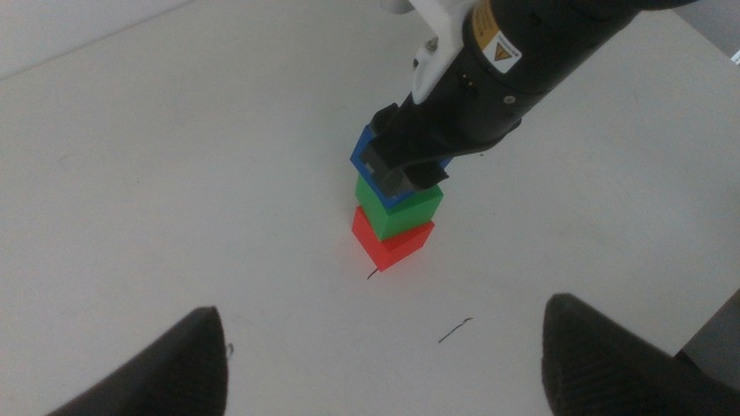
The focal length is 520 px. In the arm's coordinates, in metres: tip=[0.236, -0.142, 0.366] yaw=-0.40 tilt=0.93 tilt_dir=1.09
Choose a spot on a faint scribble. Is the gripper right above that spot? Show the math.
Faint scribble: at (454, 329)
Where the gripper would land: below the picture
Gap right in the picture ≈ 0.098 m
Gap up in the picture ≈ 0.109 m
Picture right, in the arm's axes = (cos(yaw), sin(yaw)) = (cos(-0.40), sin(-0.40)) = (0.921, -0.389)
Picture up, in the arm's axes = (-sin(yaw), cos(yaw)) = (0.389, 0.921)
Move = gap right × picture right + gap up × picture up = 0.098 × (0.921, -0.389) + 0.109 × (0.389, 0.921) = (0.133, 0.062) m
Goal = tip + move = (0.236, -0.142) + (0.133, 0.062) = (0.369, -0.080) m
Length of the move = √(0.133² + 0.062²) = 0.147 m
Lined up (within 0.02 m)? 0.147 ≥ 0.02, so no
